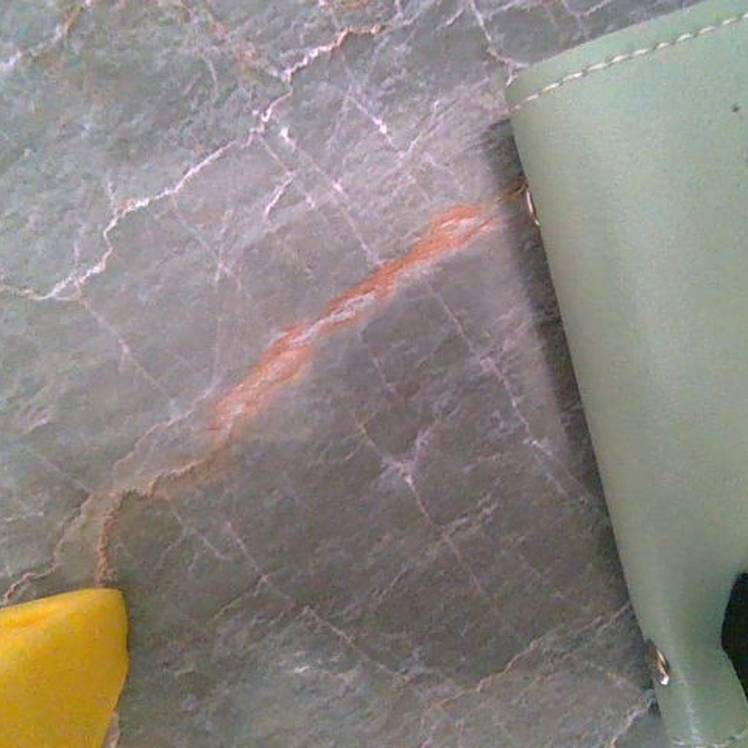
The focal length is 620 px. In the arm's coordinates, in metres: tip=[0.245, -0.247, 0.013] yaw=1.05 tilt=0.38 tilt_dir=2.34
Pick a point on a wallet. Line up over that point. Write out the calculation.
Wallet: pixel (726, 151)
Going straight down, the gripper lands at: (427, 588)
Error right in the image ≈ 0.038 m
Error up in the image ≈ 0.064 m
Image right, in the arm's axes = (cos(yaw), sin(yaw)) = (cos(1.05), sin(1.05)) = (0.498, 0.867)
Image up, in the arm's axes = (-sin(yaw), cos(yaw)) = (-0.867, 0.498)
Move = error right × image right + error up × image up = 0.038 × (0.498, 0.867) + 0.064 × (-0.867, 0.498) = (-0.037, 0.065) m
Goal = tip + move = (0.245, -0.247) + (-0.037, 0.065) = (0.208, -0.182) m
Distance to move = √((-0.037)² + 0.065²) = 0.075 m
Lined up before the move (within 0.02 m)? 0.075 ≥ 0.02, so no
